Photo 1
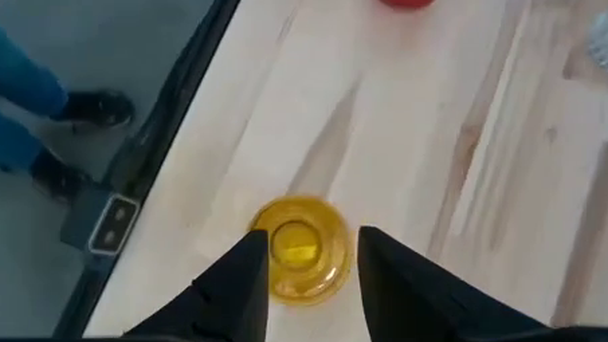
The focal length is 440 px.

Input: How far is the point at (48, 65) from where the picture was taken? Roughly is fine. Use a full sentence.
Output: Along the camera's viewing axis, the point at (48, 65) is 49 inches out.
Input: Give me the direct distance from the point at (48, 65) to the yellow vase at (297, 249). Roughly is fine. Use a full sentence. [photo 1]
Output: The direct distance between the point at (48, 65) and the yellow vase at (297, 249) works out to 53 inches.
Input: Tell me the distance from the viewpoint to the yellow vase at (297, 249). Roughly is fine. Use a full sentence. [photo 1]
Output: The estimated depth of the yellow vase at (297, 249) from the camera is 8 inches.
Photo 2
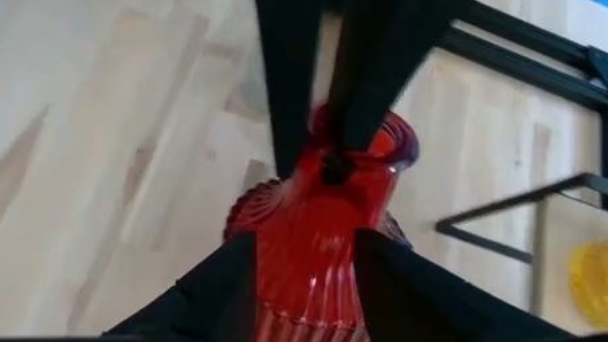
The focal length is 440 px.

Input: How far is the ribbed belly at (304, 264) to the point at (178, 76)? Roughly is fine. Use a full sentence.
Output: From the ribbed belly at (304, 264) to the point at (178, 76) it is 14 inches.
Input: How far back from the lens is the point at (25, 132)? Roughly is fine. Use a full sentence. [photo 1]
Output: The picture puts the point at (25, 132) at a depth of 41 inches.
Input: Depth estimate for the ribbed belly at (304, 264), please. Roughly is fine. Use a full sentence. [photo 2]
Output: Looking through the camera, the ribbed belly at (304, 264) is about 4 inches away.
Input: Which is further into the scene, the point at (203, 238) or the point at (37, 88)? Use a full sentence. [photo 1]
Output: Of the point at (203, 238) and the point at (37, 88), the one farther from the camera is the point at (37, 88).
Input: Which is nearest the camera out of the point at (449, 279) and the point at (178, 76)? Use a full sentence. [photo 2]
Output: When the point at (449, 279) and the point at (178, 76) are compared by distance to the camera, the closer is the point at (449, 279).
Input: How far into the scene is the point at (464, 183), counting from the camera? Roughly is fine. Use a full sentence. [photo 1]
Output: The picture puts the point at (464, 183) at a depth of 14 inches.
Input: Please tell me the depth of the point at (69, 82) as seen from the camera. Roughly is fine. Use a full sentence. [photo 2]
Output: The depth of the point at (69, 82) is 16 inches.
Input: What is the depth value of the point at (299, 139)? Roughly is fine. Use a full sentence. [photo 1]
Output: The scene depth at the point at (299, 139) is 14 inches.
